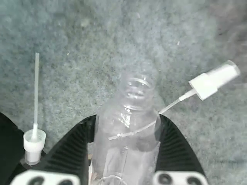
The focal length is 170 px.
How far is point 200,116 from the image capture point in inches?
7.96

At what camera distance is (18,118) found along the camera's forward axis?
0.20m

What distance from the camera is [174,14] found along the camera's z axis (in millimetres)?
160

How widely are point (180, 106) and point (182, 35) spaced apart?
76 mm

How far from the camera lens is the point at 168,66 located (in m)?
0.18

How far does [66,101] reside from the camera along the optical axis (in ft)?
0.64

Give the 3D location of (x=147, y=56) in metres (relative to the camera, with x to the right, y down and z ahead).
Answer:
(0.020, -0.037, 0.175)

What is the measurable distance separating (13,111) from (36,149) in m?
0.05

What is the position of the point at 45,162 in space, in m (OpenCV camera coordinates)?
(-0.038, 0.033, 0.082)

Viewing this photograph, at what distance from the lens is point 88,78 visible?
184mm

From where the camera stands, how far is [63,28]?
0.17m

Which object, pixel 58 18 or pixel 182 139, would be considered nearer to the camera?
pixel 182 139

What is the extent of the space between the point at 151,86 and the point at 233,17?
0.327ft

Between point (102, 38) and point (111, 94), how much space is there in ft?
0.19

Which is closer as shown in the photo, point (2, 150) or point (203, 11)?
point (203, 11)

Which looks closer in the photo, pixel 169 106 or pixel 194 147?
pixel 169 106

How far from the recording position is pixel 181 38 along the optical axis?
6.64 inches
